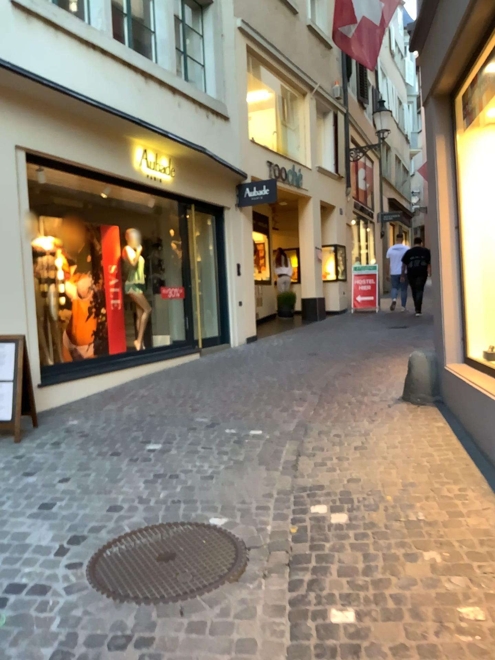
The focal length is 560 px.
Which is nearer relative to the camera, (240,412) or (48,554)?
(48,554)

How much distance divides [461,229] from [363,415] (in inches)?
68.4

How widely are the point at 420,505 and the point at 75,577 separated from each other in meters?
1.75

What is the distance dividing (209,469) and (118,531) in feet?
3.01

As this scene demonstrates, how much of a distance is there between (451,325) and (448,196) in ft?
3.57

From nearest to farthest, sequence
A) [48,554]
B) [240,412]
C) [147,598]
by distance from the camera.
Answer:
[147,598]
[48,554]
[240,412]

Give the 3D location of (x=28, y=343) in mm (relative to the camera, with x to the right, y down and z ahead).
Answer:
(-1792, 165, 4566)

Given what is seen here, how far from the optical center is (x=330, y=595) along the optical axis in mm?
2219

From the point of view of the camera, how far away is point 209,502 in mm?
3141

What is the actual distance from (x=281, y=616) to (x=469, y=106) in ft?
12.0

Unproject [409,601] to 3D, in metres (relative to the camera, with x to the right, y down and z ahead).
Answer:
(0.63, 1.07, 2.14)

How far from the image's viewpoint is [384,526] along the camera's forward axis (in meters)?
2.74

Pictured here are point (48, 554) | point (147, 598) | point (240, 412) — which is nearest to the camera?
point (147, 598)

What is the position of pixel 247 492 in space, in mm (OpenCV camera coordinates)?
(6, 997, 3266)

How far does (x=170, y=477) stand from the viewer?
3516 millimetres

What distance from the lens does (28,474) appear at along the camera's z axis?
11.8 feet

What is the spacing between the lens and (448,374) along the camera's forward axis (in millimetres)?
4402

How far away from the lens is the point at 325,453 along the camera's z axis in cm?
385

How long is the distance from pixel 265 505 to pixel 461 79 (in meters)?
3.22

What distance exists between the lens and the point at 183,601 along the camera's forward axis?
2.23m

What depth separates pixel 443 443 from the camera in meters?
3.85
